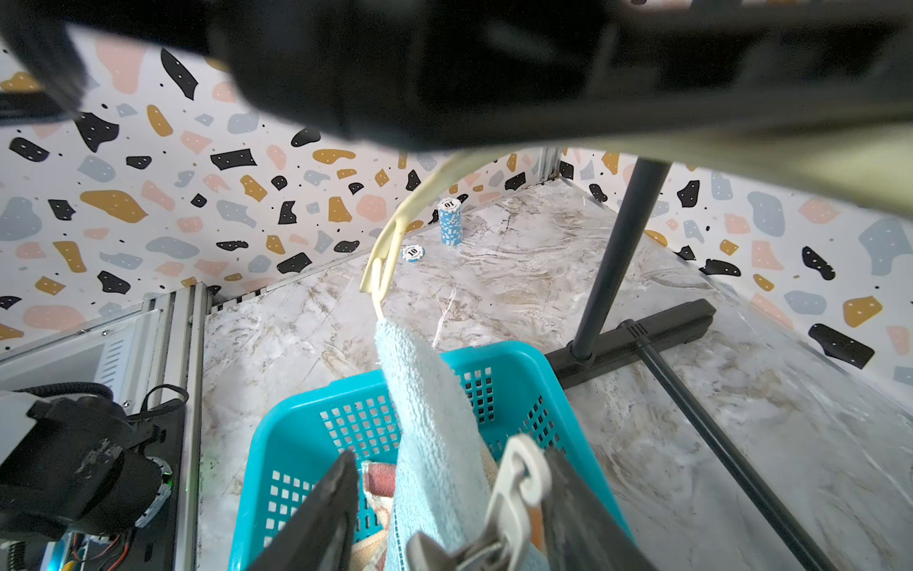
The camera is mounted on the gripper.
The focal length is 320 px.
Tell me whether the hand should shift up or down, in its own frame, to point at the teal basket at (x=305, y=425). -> The gripper should go down.
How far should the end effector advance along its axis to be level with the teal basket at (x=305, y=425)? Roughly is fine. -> About 14cm.
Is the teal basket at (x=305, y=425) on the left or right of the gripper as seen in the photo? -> Pretty sure it's left.
